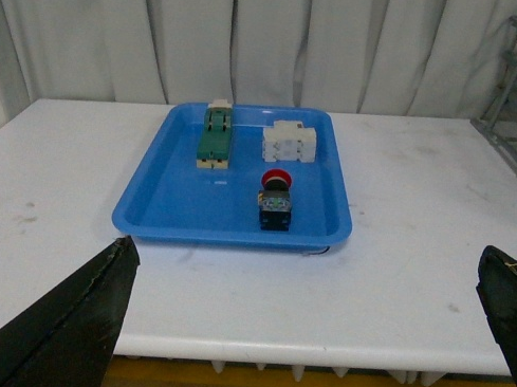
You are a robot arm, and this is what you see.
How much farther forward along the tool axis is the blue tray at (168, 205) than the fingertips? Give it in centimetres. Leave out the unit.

34.0

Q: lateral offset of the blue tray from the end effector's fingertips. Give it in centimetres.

left: 12.4

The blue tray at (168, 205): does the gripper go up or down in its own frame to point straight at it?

down

